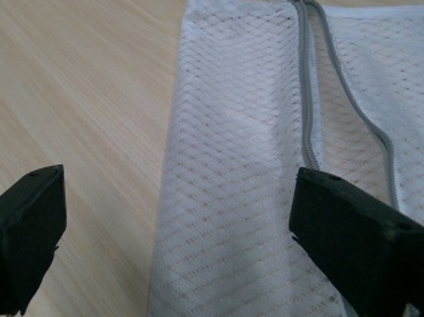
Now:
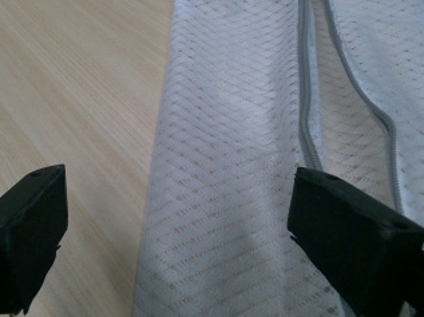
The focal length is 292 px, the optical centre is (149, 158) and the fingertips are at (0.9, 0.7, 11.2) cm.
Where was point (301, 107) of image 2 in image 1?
[304, 125]
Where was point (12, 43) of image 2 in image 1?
[28, 63]
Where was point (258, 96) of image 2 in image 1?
[263, 114]
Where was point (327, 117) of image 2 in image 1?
[328, 133]
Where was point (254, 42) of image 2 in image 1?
[258, 62]
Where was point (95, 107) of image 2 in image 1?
[108, 124]
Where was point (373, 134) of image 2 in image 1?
[372, 150]
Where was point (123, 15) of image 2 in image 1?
[133, 36]
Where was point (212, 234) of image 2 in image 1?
[221, 246]
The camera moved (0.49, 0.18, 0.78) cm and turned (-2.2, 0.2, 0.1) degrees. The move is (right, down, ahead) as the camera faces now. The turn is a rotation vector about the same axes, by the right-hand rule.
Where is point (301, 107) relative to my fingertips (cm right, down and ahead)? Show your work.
Same point in image 1: (304, 125)
Lens distortion: small
Corrected for the turn = (304, 125) rotated by (2.2, -0.2, -0.1) degrees = (303, 113)
Disparity in y = 113 - 107 = 6 px, too small to triangulate
Depth: about 14.8 cm
Right of the camera = (x - centre x) * depth / focal length = (301 - 149) * 14.8 / 292 = 7.7 cm
Down from the camera = (y - centre y) * depth / focal length = (107 - 158) * 14.8 / 292 = -2.6 cm
Offset = (right, down, depth) - fingertips = (7.7, -2.6, 14.8) - (0.9, 0.7, 11.2) = (6.8, -3.3, 3.6) cm
If I closed now, would that point be between the fingertips? no
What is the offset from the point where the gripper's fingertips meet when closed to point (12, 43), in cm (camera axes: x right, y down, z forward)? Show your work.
Same point in image 1: (28, 63)
Lens distortion: small
Corrected for the turn = (28, 63) rotated by (2.2, -0.2, -0.1) degrees = (25, 51)
Disparity in x = 25 - 12 = 13 px
Pixels from centre = 25 - 149 = -124 px
Depth = (focal length * move right - pixels from centre * move ahead) / disparity = (292 * 0.49 - (-124) * 0.78) / 13 = (143.08 - (-96.72)) / 13 = 239.8 / 13 = 18.4 cm
Right of the camera = (x - centre x) * depth / focal length = (12 - 149) * 18.4 / 292 = -8.6 cm
Down from the camera = (y - centre y) * depth / focal length = (43 - 158) * 18.4 / 292 = -7.2 cm
Offset = (right, down, depth) - fingertips = (-8.6, -7.2, 18.4) - (0.9, 0.7, 11.2) = (-9.5, -7.9, 7.2) cm
If I closed now, would that point be between the fingertips? no
